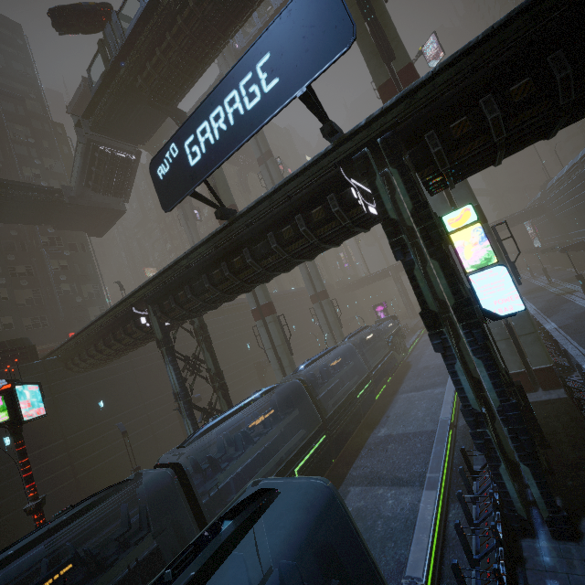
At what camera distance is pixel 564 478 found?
945 cm

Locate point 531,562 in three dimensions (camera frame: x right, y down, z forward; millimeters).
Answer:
(6040, 6825, 7391)

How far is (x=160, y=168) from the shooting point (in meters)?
10.2

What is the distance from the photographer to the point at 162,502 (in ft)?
33.1

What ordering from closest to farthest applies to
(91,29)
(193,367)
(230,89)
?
1. (230,89)
2. (193,367)
3. (91,29)

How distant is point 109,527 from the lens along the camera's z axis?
18.3 metres

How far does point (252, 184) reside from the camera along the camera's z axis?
75375 mm

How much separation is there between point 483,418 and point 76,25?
3506 cm

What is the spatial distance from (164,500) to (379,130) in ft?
45.4

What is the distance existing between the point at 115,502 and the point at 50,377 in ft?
34.8

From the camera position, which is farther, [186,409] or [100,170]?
[100,170]

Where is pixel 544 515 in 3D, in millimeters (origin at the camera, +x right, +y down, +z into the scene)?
(6659, 5885, 7734)

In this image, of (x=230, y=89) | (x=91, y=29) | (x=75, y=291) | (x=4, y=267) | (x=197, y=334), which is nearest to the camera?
(x=230, y=89)

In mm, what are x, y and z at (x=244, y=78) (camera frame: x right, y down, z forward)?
(-1306, -5834, 7961)

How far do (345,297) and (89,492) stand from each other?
57.6 meters

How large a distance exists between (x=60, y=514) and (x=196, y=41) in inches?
1019

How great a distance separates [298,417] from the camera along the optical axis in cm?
1691

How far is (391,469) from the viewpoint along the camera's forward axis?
15.2 metres

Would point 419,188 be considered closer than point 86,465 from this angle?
Yes

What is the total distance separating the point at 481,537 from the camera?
8164mm

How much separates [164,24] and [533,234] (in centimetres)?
7935

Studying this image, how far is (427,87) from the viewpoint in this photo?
7.40m

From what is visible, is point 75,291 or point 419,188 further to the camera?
point 75,291
